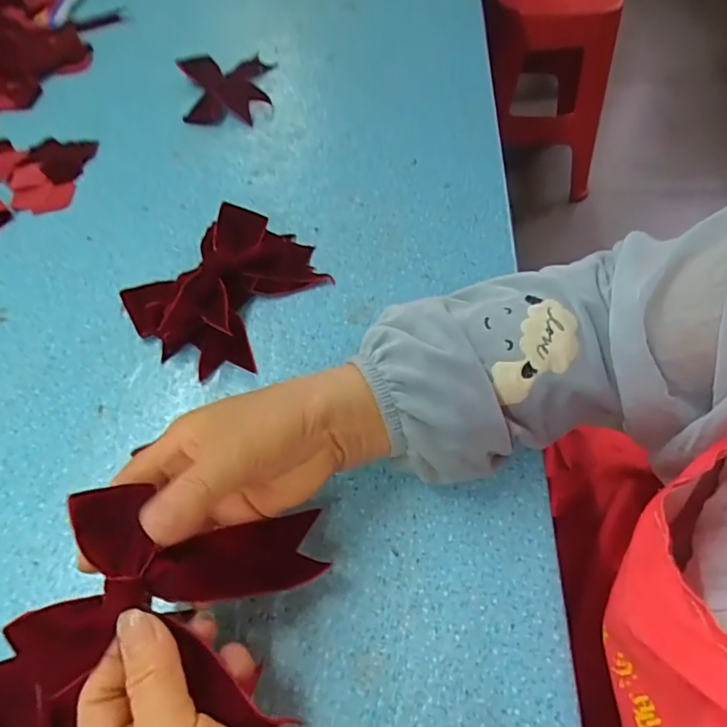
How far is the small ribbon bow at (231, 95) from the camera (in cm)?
60.1
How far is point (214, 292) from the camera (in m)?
0.393
